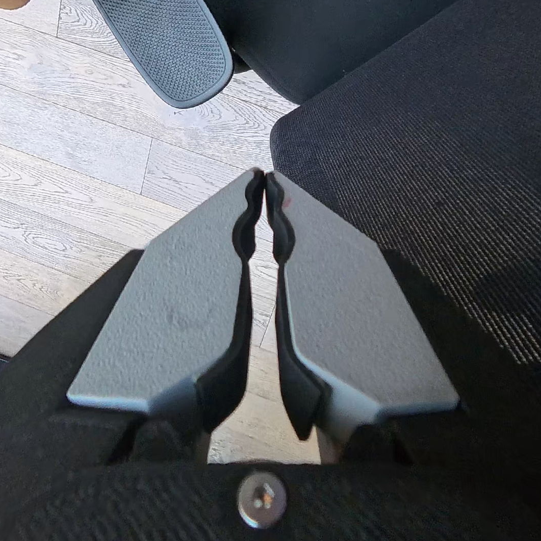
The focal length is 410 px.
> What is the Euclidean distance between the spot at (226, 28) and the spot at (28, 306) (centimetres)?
~120.1 cm.
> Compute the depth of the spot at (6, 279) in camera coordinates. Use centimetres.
~131.6 cm.
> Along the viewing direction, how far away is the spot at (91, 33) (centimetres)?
~94.9 cm.
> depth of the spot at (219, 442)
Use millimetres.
~1452 mm.
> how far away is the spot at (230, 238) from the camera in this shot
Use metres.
~0.099 m.
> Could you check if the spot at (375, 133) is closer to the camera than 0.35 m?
Yes.
